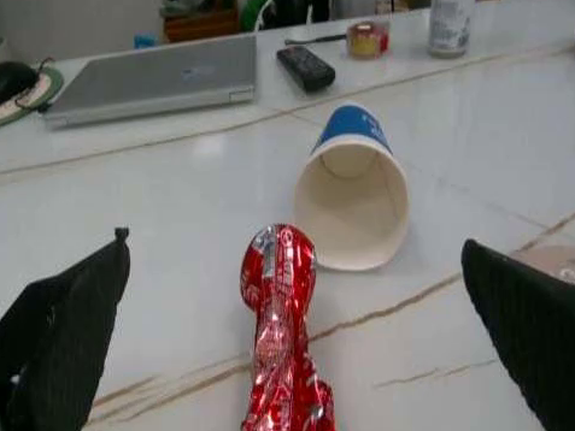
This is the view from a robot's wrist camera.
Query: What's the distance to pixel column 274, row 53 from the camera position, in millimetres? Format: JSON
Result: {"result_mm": 659}
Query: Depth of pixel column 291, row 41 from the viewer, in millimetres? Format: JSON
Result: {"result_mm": 674}
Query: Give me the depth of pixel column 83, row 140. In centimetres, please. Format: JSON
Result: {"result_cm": 51.1}
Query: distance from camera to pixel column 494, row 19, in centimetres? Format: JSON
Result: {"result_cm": 67.1}
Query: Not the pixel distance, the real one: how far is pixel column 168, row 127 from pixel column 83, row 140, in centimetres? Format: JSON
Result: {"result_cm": 11.8}
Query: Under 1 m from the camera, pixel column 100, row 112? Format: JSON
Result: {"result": true}
